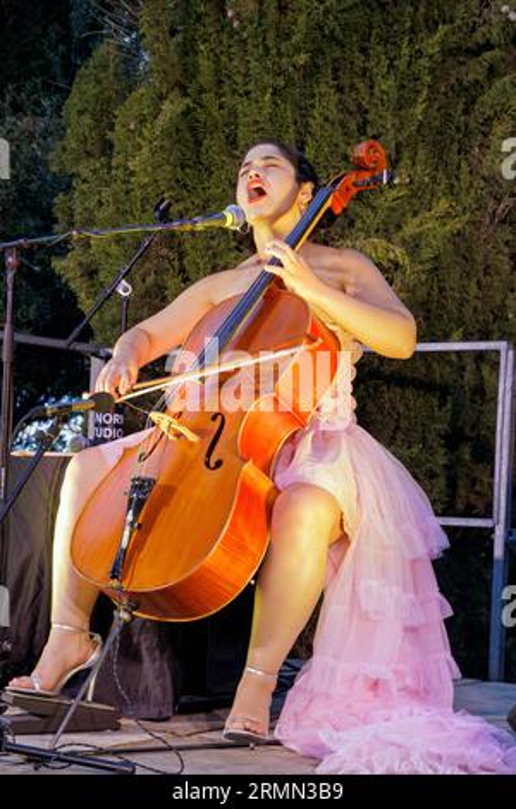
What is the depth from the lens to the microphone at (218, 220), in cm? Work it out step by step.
Opposite edges: (193, 224), (245, 215)
Actual size across the line of sight ~ 12.9 cm
Apparent size = sqrt((245 - 193)**2 + (224 - 215)**2) = 53 px
Focal length ~ 1260 px
Distance = focal length * actual size / apparent size = 1260 * 12.9 / 53 = 306.7 cm
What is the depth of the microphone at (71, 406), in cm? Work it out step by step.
Opposite edges: (36, 409), (115, 401)
Actual size across the line of sight ~ 16.6 cm
Apparent size = sqrt((115 - 36)**2 + (409 - 401)**2) = 79 px
Distance = focal length * actual size / apparent size = 1260 * 16.6 / 79 = 264.8 cm
